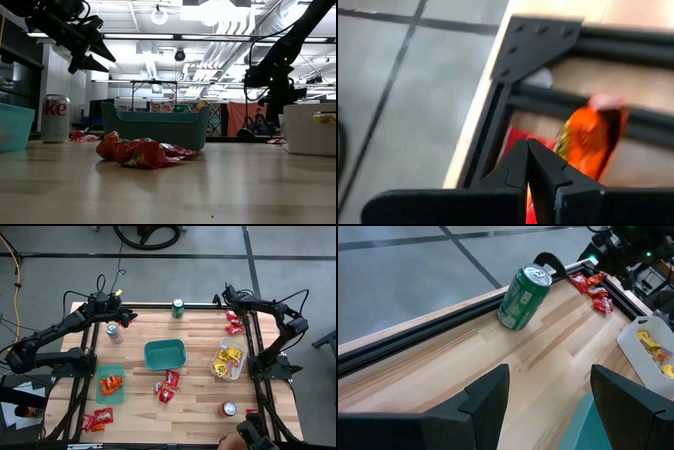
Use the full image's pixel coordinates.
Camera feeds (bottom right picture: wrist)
| fingertips to the green can seen at (x=523, y=297) | 0.03 m to the left; 0.01 m up; 0.24 m forward |
